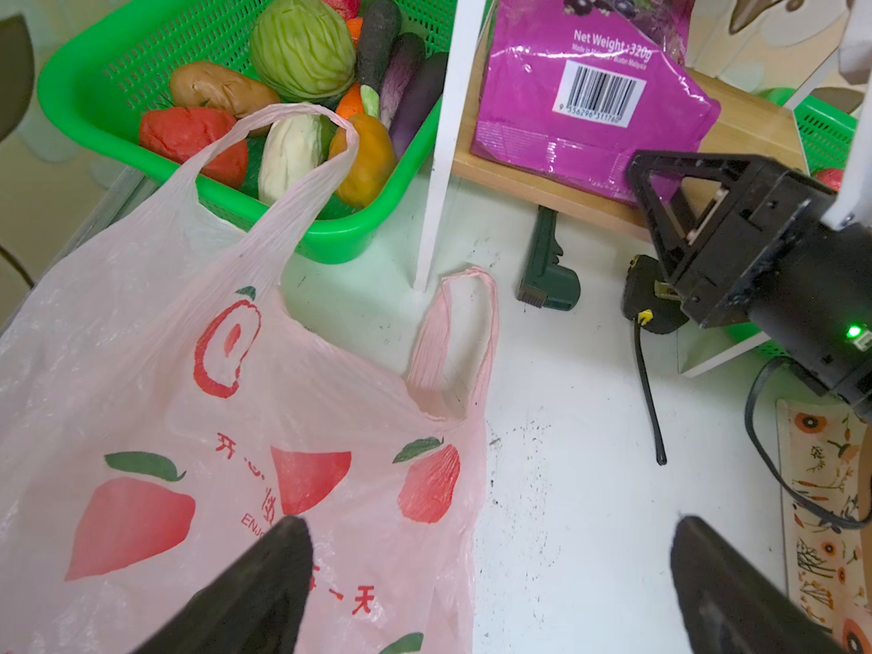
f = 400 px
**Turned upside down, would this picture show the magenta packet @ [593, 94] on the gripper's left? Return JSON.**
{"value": "yes"}

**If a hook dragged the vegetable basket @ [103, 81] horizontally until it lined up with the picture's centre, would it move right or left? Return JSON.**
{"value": "right"}

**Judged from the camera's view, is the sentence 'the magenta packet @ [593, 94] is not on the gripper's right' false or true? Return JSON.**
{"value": "false"}

